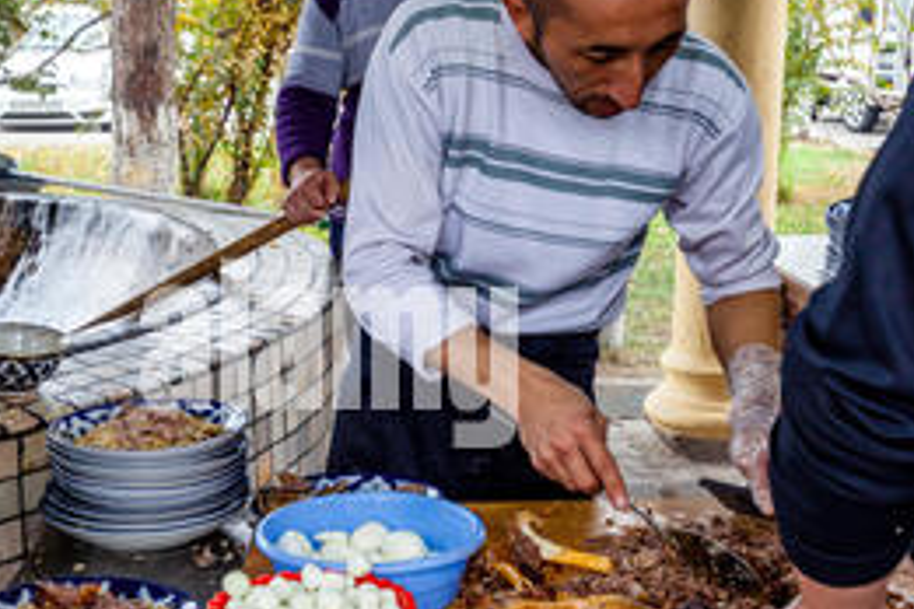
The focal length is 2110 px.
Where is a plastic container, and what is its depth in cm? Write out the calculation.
Pixel: (390, 512)
Edge pixels: (260, 523), (474, 551)
Apparent size = sqrt((474 - 260)^2 + (551 - 523)^2) = 216 px
Real size ≈ 23.0 cm
Distance from the camera = focal length * real size / apparent size = 2110 * 23.0 / 216 = 224.7 cm
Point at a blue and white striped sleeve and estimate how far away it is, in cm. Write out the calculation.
Pixel: (400, 211)
Edge pixels: (390, 19), (421, 376)
Apparent size = sqrt((421 - 390)^2 + (376 - 19)^2) = 358 px
Real size ≈ 44.1 cm
Distance from the camera = focal length * real size / apparent size = 2110 * 44.1 / 358 = 259.9 cm
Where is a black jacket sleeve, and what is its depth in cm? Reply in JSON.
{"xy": [912, 302], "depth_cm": 151.1}
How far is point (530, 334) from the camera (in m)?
2.737
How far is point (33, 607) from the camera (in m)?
2.150
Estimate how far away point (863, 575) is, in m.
1.650
